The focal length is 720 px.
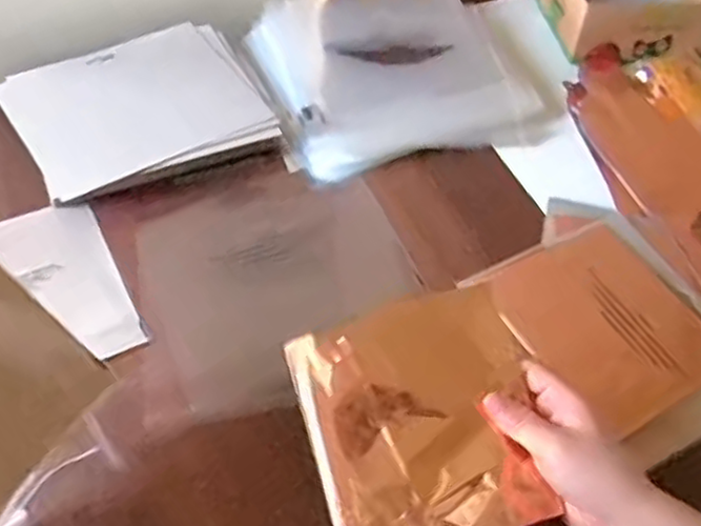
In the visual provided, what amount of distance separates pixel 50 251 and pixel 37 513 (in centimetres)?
21.7

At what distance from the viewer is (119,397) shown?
1.678 ft

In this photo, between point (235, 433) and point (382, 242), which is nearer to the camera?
point (235, 433)

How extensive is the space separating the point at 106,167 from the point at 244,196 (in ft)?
0.39

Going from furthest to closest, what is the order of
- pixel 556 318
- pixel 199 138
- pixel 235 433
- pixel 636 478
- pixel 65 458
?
pixel 199 138
pixel 556 318
pixel 235 433
pixel 65 458
pixel 636 478

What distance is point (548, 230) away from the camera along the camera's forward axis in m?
0.62

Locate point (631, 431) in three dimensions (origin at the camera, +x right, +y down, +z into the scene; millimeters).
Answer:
(218, 131, 543)

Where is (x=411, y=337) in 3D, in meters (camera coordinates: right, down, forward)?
(0.039, 0.048, 0.459)

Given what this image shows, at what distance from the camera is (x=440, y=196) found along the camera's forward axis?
654mm

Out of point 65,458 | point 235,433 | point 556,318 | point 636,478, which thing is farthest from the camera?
point 556,318

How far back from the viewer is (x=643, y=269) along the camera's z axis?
58.7cm

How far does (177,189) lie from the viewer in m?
0.64

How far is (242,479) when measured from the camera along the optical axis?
50.4 centimetres

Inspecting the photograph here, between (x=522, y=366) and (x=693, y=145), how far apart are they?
39.8cm

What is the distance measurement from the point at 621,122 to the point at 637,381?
31.6 centimetres

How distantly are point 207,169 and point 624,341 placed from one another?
387 mm

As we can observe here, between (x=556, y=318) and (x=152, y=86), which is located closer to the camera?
(x=556, y=318)

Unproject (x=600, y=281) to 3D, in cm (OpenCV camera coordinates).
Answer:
(20.4, 1.5, 57.3)

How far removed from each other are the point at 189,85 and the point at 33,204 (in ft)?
0.57

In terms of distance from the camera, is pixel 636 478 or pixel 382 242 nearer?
pixel 636 478

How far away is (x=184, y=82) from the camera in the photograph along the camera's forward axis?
68.7 centimetres

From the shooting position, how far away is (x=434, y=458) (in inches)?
17.03

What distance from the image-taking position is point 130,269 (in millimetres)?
579
